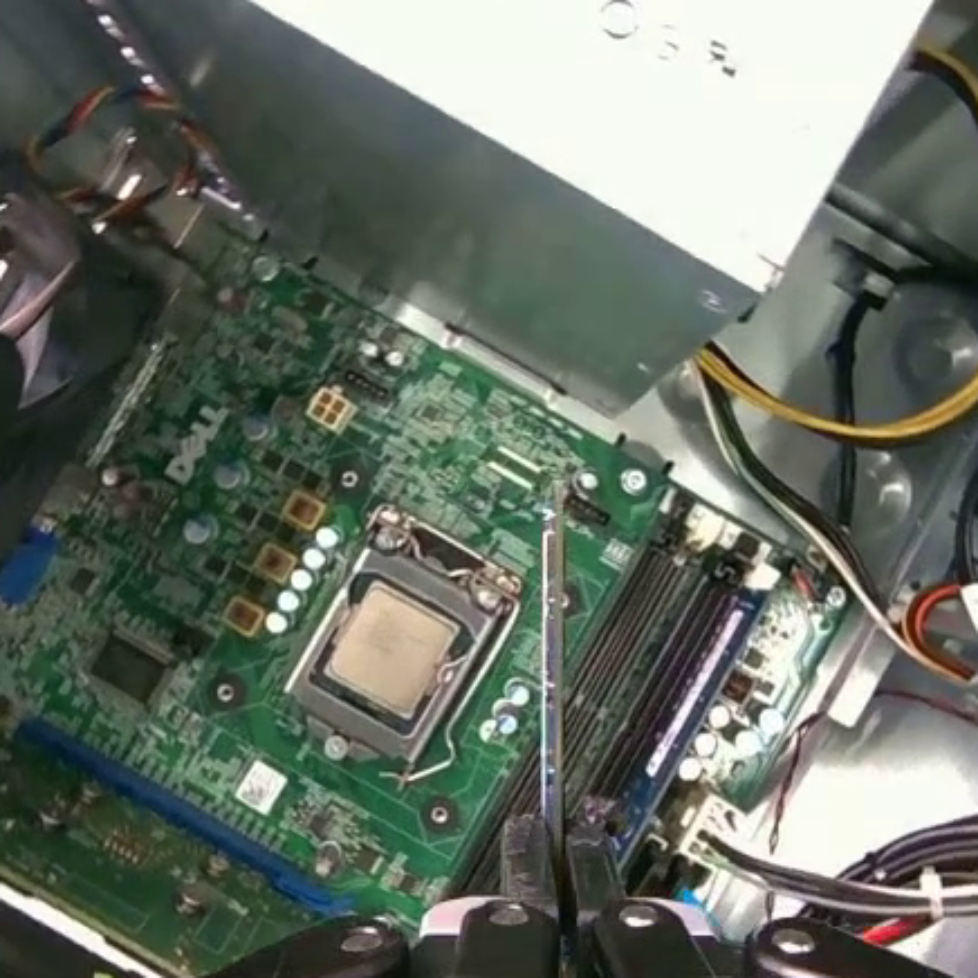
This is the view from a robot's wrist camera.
(1) Planning a pinch grasp: is the CPU socket at 411,631 narrower than the 3 cm finger gap?
(1) Yes
(2) No
Solution: (2)
(2) how far away is the CPU socket at 411,631 from the camera in this shot
(1) 26.7 cm
(2) 14.3 cm
Solution: (1)
(3) If I'm looking through this camera, how far away is the motherboard at 227,718?
(1) 13.0 cm
(2) 18.8 cm
(3) 9.0 cm
(4) 27.1 cm
Solution: (4)
